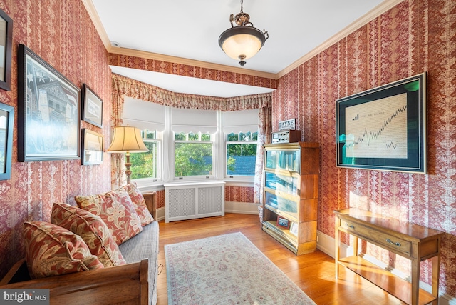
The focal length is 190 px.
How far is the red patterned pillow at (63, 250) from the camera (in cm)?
86.1
